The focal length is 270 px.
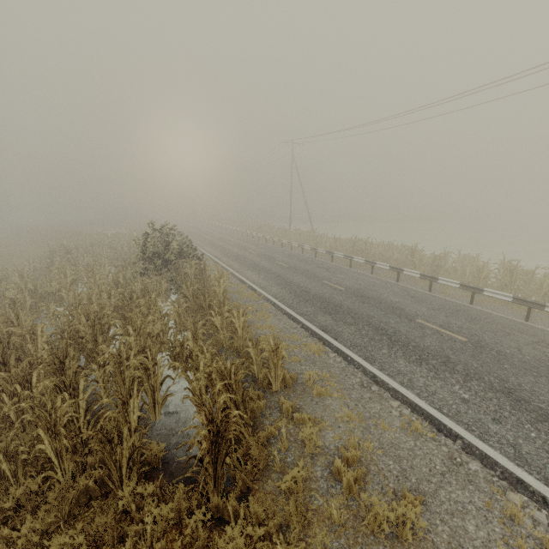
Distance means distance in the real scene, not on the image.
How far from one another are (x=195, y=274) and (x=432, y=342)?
35.5ft

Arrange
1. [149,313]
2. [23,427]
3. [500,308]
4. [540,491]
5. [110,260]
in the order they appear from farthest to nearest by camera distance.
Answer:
[110,260] > [500,308] > [149,313] > [23,427] > [540,491]

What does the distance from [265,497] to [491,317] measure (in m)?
10.5

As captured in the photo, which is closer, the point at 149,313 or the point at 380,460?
the point at 380,460

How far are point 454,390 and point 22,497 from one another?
8.49m

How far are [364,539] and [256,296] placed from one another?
32.8 ft

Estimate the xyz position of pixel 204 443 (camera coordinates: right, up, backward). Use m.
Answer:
(-1.04, -2.52, -4.08)

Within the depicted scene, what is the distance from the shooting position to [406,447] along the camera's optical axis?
5262mm

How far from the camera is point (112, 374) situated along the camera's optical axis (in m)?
6.43

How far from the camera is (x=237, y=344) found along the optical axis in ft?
26.2

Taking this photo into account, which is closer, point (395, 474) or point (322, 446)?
point (395, 474)

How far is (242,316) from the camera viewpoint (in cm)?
830

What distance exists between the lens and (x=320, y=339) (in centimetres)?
925

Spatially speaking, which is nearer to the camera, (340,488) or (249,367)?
(340,488)

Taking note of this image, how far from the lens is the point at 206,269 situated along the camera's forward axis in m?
13.1

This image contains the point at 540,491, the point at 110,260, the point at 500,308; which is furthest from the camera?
the point at 110,260

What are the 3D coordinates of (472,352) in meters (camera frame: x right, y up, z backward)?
(5.77, -2.26, -8.01)

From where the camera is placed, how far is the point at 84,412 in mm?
5234

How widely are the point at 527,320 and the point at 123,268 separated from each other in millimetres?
18903

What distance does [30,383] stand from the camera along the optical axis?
5.40 meters

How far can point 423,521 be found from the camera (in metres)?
3.67

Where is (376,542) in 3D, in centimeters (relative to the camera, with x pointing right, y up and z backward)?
(141, -371, -380)
